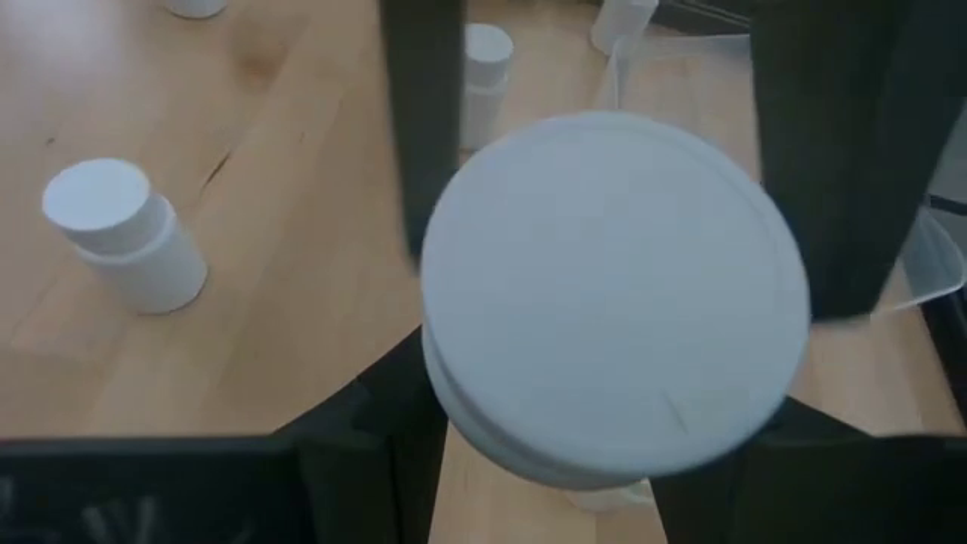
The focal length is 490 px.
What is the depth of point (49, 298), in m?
0.229
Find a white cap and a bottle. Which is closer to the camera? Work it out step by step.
White cap: pixel (612, 277), depth ≈ 6.1 cm
Bottle: pixel (112, 216), depth ≈ 18.3 cm
Compare the depths: 6.1 < 18.3
Closer to the camera: white cap
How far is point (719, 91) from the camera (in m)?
0.417
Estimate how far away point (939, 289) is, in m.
0.242
